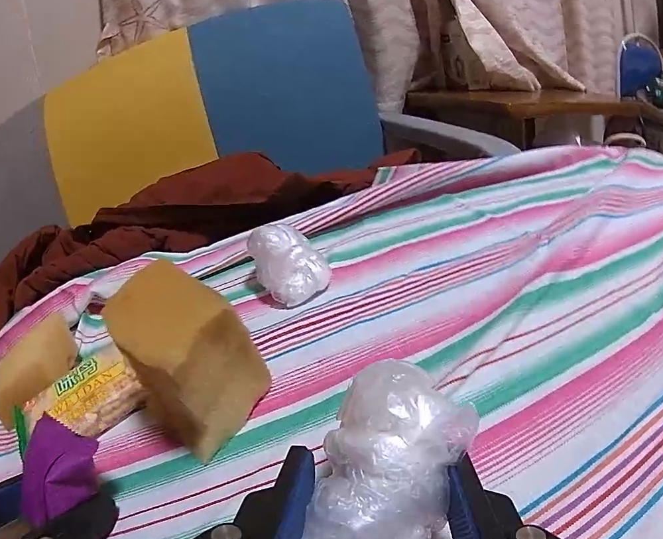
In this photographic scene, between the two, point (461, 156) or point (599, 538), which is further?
point (461, 156)

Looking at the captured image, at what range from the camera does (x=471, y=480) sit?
88 mm

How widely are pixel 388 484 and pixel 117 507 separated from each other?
13.0cm

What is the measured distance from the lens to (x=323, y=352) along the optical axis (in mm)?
211

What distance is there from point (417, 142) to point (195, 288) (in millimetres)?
718

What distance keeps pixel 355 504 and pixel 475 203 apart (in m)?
0.306

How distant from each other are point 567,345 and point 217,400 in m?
0.163

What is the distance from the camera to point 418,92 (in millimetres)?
1098

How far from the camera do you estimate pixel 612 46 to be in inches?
44.00

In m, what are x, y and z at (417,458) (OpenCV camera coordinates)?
(0.022, 0.049, 0.096)

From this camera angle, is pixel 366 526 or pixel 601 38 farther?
pixel 601 38

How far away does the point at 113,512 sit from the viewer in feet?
0.434

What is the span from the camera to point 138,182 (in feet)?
2.665

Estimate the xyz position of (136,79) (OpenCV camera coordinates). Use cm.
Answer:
(-43.8, -44.2, 77.2)

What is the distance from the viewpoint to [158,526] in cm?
13.2

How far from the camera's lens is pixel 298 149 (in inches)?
34.53

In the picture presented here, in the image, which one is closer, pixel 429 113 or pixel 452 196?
pixel 452 196

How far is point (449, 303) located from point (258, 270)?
126mm

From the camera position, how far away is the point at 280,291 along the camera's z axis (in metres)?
0.259

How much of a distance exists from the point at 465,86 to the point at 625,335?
1.055m

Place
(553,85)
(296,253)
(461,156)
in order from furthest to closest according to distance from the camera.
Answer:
(553,85) > (461,156) > (296,253)

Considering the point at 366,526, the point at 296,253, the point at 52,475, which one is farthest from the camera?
the point at 296,253

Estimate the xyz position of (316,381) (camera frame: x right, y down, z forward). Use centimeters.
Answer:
(-0.8, 5.4, 19.2)
